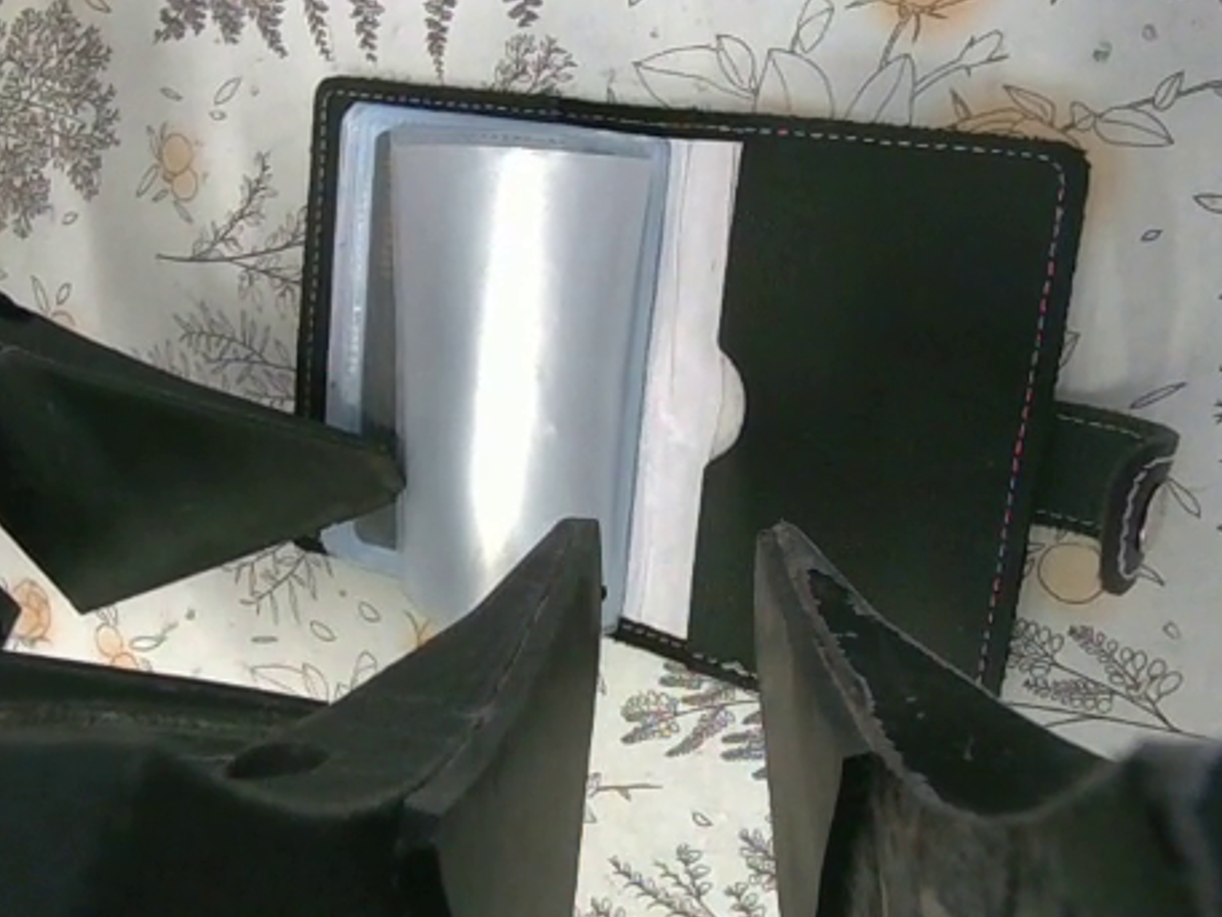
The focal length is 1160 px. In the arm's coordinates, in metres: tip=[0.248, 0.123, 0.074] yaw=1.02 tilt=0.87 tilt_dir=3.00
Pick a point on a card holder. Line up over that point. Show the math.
Card holder: pixel (881, 306)
Spot straight below the gripper: (831, 478)
Error right in the picture ≈ 0.009 m
Error up in the picture ≈ 0.030 m
Picture right, in the arm's axes = (cos(yaw), sin(yaw)) = (cos(1.02), sin(1.02)) = (0.523, 0.852)
Picture up, in the arm's axes = (-sin(yaw), cos(yaw)) = (-0.852, 0.523)
Move = error right × picture right + error up × picture up = 0.009 × (0.523, 0.852) + 0.030 × (-0.852, 0.523) = (-0.021, 0.023) m
Target = tip + move = (0.248, 0.123) + (-0.021, 0.023) = (0.227, 0.146) m
Length of the move = √((-0.021)² + 0.023²) = 0.031 m
Lined up to begin with (within 0.02 m)? 0.031 ≥ 0.02, so no
